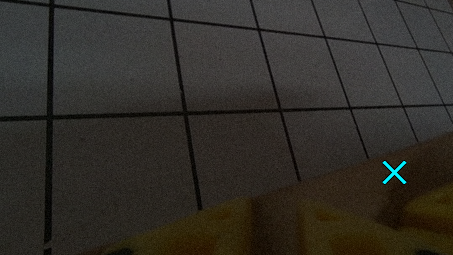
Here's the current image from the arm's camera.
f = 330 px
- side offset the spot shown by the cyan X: right: 0.054 metres
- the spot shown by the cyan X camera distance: 0.144 metres
